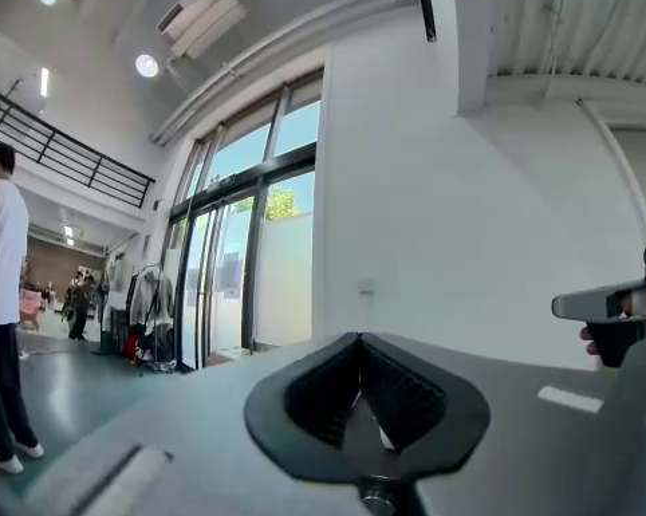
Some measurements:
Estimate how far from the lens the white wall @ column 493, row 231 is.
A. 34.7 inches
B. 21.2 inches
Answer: A. 34.7 inches
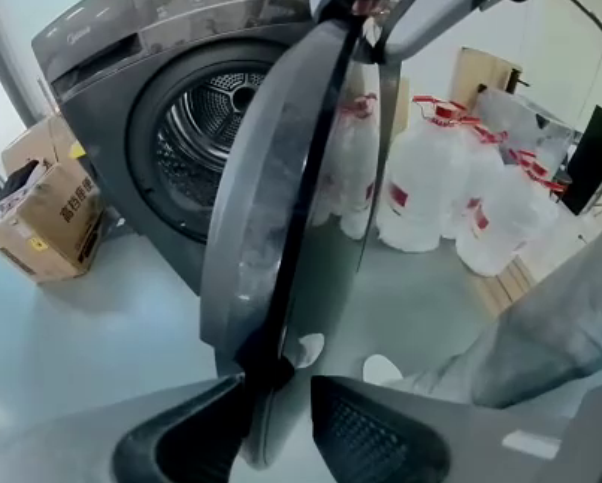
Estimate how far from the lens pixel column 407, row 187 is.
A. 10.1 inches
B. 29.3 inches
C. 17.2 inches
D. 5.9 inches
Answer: B. 29.3 inches
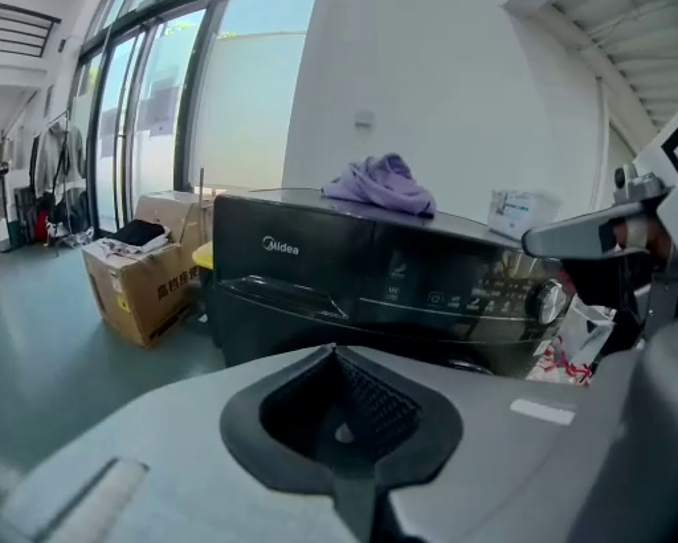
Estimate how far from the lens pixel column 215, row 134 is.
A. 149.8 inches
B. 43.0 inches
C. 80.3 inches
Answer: B. 43.0 inches
